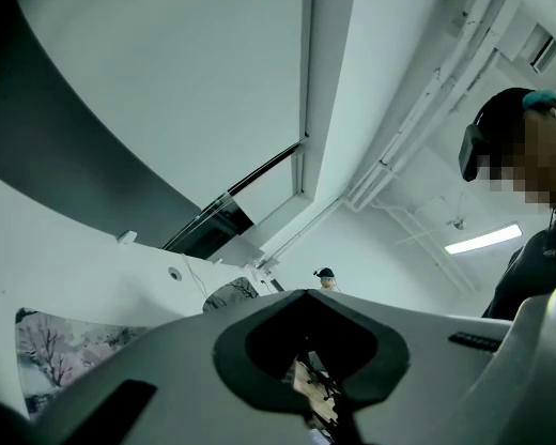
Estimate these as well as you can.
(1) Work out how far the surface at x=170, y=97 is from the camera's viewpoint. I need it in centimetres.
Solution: 37.0 cm
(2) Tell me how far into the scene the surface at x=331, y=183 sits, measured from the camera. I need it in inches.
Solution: 67.0 in
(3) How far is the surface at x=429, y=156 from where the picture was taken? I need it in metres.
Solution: 1.598 m
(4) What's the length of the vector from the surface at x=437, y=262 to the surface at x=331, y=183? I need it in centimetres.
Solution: 300.7 cm
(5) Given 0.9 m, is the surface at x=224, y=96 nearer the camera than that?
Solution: yes
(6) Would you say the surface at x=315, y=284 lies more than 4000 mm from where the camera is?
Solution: no
